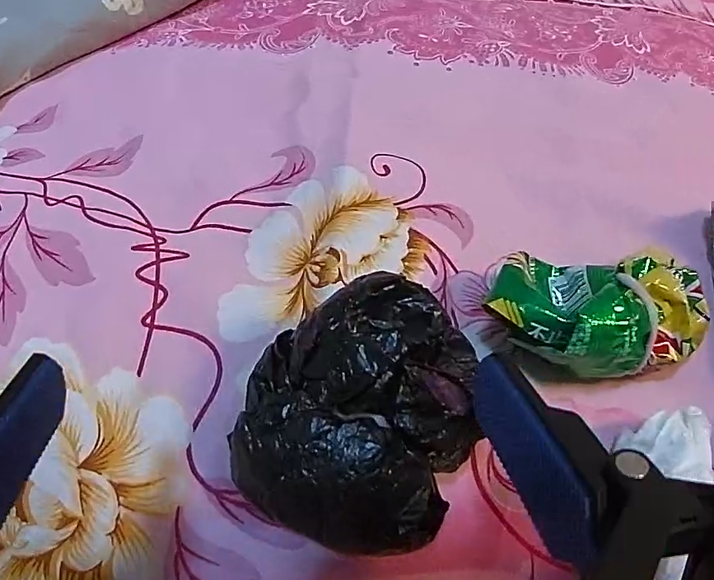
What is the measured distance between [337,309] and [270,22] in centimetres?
28.2

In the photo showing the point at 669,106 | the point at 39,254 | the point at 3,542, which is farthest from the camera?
the point at 669,106

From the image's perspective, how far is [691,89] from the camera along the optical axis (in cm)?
29.8

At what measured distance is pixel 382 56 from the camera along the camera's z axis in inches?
11.95

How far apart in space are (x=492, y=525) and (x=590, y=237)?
140mm

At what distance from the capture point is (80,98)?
0.882 feet

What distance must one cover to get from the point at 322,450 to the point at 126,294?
0.383 feet

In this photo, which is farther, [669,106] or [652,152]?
[669,106]

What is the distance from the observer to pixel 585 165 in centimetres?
25.3

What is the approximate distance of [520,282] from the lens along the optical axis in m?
0.170

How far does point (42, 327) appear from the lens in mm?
179

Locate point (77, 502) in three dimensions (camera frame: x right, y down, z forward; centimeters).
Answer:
(-9.1, 7.7, 14.5)

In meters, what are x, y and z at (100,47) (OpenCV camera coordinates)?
(-0.186, -0.176, 0.305)

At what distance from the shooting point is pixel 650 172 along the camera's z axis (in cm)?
25.1

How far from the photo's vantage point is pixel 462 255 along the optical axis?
0.701 ft

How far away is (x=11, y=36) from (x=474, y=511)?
0.404 meters

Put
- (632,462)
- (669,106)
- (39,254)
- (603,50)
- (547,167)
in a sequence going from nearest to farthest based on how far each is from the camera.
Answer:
1. (632,462)
2. (39,254)
3. (547,167)
4. (669,106)
5. (603,50)

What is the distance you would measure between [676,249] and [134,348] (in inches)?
10.06

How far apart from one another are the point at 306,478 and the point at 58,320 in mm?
128

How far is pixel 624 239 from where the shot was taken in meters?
0.225

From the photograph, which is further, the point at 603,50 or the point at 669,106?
the point at 603,50

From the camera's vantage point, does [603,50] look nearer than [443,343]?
No

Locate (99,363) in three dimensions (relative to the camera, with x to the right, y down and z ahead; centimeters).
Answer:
(-9.7, 3.1, 17.5)
